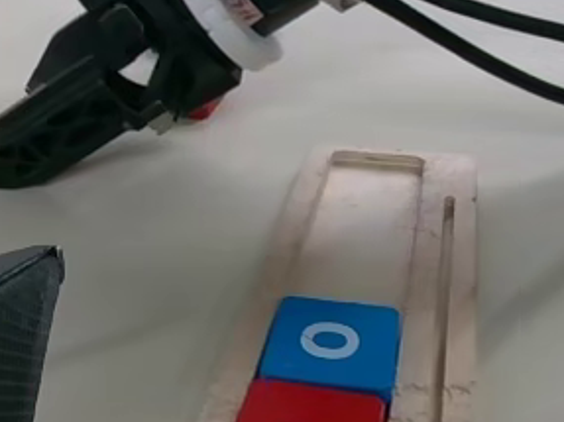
Query: Give me the depth of the surface at (394, 181). A rough figure will do.
Result: The depth is 0.27m.
Query: When you look at this photo, can you tell me which of the two, the surface at (386, 356) or the surface at (59, 144), is positioned farther away from the camera that took it?
Result: The surface at (59, 144), by depth.
Query: what depth is the surface at (276, 173) at
A rough figure will do.
Result: Around 0.28m.
Query: Range to the surface at (238, 24)? A rough figure will do.
Result: 0.25m.
